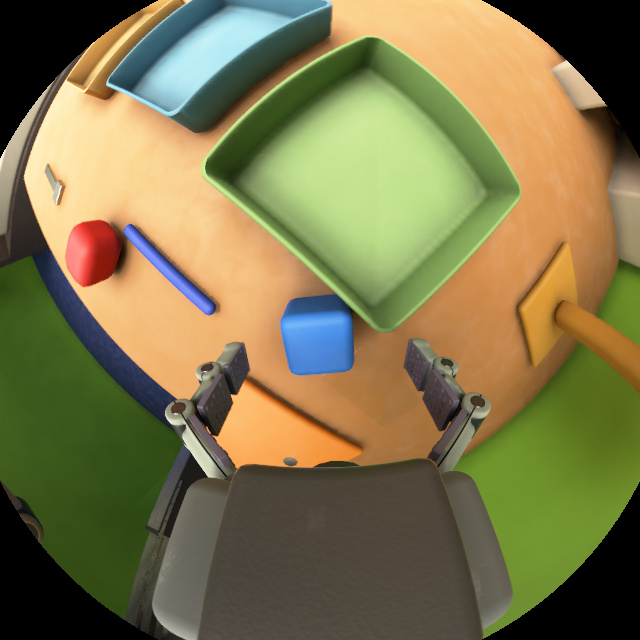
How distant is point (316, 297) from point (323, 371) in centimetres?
5.8

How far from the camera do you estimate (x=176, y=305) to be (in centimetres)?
18.6

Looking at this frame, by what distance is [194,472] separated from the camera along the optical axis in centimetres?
45.4

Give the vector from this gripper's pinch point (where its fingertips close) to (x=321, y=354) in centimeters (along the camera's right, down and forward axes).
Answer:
(-0.4, 0.1, 0.9)

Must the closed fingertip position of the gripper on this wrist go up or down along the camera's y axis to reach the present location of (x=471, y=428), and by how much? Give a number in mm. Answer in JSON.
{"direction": "down", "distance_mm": 23}

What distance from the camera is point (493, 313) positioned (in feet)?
0.61

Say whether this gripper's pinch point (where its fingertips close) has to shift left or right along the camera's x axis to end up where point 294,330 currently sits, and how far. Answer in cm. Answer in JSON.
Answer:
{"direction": "left", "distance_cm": 2.1}

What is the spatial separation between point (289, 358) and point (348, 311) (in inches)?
2.08

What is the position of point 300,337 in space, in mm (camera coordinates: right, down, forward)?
(-13, 12, 142)

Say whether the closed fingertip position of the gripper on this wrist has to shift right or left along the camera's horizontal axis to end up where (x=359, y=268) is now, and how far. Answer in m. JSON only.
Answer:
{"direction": "right", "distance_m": 0.027}

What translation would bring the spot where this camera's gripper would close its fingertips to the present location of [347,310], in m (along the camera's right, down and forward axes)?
(0.014, -0.029, 0.006)

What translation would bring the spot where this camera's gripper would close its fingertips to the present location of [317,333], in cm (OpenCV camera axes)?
(-0.6, -1.4, 0.2)

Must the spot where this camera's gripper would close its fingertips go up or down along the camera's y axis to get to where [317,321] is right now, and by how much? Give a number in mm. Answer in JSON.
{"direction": "up", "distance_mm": 22}

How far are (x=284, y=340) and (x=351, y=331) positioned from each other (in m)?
0.05

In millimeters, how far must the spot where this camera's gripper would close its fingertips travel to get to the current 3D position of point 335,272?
67

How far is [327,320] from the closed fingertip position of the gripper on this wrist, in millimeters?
23

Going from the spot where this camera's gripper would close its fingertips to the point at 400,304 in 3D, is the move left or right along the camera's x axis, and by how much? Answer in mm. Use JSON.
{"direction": "right", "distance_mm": 54}

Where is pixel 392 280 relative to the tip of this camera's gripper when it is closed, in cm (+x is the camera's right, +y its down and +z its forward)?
(5.6, -5.6, 3.4)

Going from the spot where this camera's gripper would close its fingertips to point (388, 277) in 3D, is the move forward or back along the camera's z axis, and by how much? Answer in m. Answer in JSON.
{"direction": "forward", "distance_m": 0.033}

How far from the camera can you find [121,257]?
0.16 m
